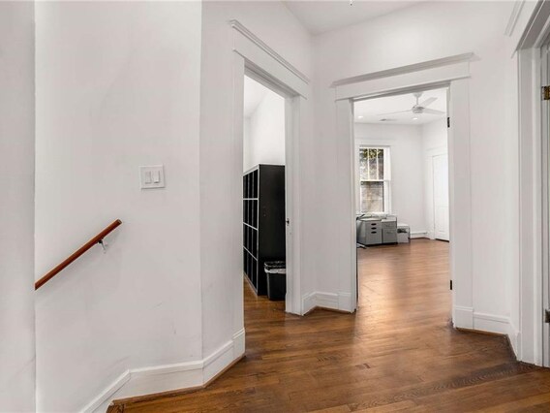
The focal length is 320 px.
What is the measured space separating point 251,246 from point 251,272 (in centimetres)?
34

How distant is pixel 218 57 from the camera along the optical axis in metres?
2.04

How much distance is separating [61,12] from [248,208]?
303cm

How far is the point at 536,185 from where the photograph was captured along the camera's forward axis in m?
2.01

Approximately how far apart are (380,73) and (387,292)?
238cm

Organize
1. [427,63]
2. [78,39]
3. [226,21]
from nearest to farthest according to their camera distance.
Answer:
1. [78,39]
2. [226,21]
3. [427,63]

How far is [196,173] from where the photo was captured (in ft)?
6.14

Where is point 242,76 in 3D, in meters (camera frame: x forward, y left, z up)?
(2.28, 0.23, 0.93)

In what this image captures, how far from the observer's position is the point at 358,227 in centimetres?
727

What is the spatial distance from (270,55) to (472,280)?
248 cm

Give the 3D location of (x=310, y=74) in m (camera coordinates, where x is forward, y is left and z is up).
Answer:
(3.23, -0.36, 1.35)

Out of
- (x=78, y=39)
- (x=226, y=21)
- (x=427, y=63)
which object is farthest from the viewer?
(x=427, y=63)

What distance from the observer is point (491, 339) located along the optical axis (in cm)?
240

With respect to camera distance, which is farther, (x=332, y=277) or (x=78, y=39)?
(x=332, y=277)

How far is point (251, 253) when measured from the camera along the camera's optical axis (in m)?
4.15

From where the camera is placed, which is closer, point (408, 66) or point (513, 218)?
point (513, 218)

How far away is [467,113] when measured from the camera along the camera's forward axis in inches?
101

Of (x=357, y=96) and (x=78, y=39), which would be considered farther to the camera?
(x=357, y=96)

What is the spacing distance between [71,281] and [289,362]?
141 cm

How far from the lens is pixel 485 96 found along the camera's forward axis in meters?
2.49

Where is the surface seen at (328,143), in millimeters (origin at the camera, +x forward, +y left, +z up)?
(3186, -545, 630)

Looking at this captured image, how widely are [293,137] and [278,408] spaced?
222 centimetres

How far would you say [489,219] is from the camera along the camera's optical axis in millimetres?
2495
